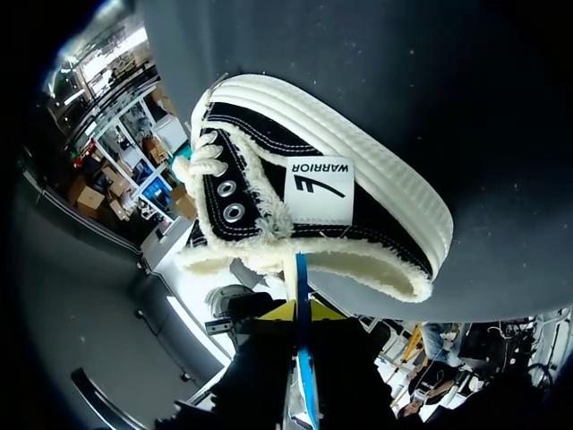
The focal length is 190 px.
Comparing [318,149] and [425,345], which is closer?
[318,149]

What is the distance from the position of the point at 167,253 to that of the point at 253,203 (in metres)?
3.787

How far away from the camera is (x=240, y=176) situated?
9.9 centimetres

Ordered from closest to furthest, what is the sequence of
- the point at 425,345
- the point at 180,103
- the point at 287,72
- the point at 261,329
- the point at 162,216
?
the point at 261,329 < the point at 287,72 < the point at 180,103 < the point at 425,345 < the point at 162,216

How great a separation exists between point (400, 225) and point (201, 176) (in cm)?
11.9

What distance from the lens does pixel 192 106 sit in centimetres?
24.1

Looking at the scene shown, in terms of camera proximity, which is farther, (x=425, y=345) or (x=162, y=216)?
(x=162, y=216)

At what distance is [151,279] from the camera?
271.4 cm

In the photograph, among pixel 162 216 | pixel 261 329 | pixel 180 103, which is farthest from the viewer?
pixel 162 216

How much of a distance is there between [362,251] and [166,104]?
1.789m

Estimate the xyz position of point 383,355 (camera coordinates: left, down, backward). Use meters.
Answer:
(-1.343, 2.012, -2.285)

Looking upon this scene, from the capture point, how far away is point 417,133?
0.074m

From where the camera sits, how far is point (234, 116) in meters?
0.107

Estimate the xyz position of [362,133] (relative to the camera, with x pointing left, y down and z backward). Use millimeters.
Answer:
(-36, -55, -95)

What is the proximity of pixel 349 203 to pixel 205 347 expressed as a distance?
10.626 ft

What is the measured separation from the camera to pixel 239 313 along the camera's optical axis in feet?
0.678

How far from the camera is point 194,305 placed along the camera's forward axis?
2.803 meters

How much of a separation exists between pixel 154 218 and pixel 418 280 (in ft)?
12.670

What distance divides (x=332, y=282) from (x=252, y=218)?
391mm

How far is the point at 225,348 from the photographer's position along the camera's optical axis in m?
2.387

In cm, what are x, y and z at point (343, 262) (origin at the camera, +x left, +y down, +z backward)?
(-3.1, 2.4, -13.0)

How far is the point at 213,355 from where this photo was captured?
2.235m
